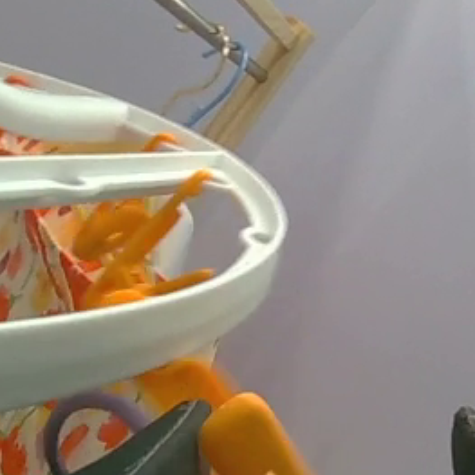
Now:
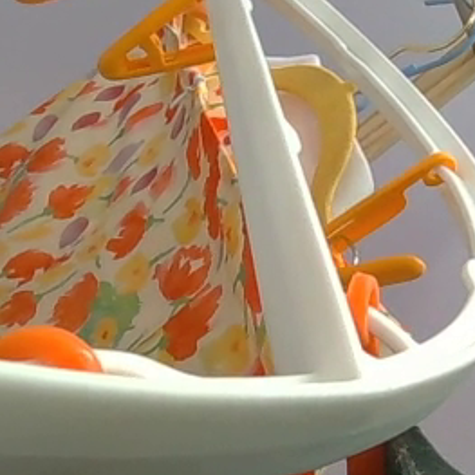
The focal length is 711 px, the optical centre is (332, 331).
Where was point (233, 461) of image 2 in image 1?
on the gripper
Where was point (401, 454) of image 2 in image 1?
on the gripper
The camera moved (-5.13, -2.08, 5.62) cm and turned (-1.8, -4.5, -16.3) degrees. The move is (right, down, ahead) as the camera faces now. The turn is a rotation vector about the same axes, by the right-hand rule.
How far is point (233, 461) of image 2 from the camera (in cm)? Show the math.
In image 1: it moves with the camera, so can't triangulate
Estimated depth ≈ 9.2 cm
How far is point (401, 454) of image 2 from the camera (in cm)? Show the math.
In image 1: it moves with the camera, so can't triangulate
Estimated depth ≈ 11.3 cm
